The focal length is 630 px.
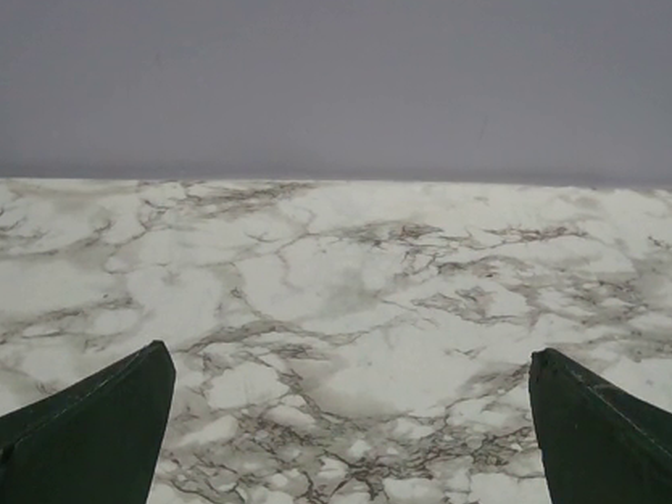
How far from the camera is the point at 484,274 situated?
1.840 ft

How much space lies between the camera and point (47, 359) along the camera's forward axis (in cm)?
48.7

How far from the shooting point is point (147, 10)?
551mm

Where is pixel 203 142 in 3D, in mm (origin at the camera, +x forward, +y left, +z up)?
(635, 129, 107)

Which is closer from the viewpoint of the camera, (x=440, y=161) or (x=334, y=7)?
(x=334, y=7)

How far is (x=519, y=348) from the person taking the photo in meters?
0.499

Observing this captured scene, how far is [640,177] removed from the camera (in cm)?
66.2

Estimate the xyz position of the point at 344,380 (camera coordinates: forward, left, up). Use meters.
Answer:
(0.475, -0.007, -0.098)

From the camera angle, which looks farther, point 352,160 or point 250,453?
point 352,160

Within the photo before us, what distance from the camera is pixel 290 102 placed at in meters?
0.606

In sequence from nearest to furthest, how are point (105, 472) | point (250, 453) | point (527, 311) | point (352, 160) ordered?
point (105, 472), point (250, 453), point (527, 311), point (352, 160)

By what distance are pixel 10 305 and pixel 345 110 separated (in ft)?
1.112

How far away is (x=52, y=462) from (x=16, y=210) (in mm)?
584

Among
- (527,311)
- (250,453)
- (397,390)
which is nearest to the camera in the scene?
(250,453)

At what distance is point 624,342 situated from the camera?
19.90 inches

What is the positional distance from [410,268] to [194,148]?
0.248 m

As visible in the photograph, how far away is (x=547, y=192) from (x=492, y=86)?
0.132 meters

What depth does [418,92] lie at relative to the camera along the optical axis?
1.967 feet

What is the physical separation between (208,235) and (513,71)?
32.1 centimetres

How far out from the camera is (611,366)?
48.8 cm

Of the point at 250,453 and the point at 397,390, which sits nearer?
the point at 250,453

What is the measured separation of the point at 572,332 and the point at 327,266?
218 mm

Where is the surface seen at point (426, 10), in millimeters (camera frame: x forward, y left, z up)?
(549, -78, 208)
